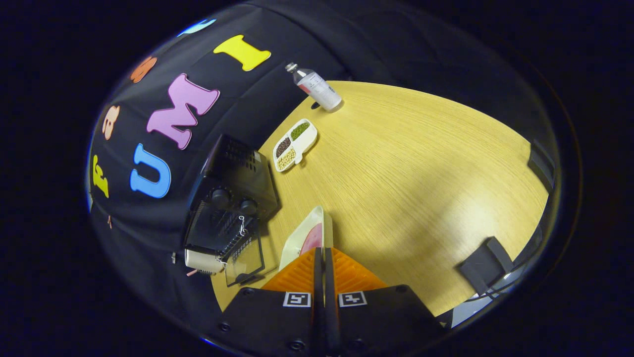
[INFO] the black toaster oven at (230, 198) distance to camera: 27.9 cm
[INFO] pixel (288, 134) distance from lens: 48.1 cm
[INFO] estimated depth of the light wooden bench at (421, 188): 19.0 cm
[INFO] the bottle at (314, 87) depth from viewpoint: 32.0 cm
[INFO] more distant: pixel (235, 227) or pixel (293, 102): Pixel (293, 102)
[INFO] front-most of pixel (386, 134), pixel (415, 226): Pixel (415, 226)
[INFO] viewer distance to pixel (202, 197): 24.6 cm
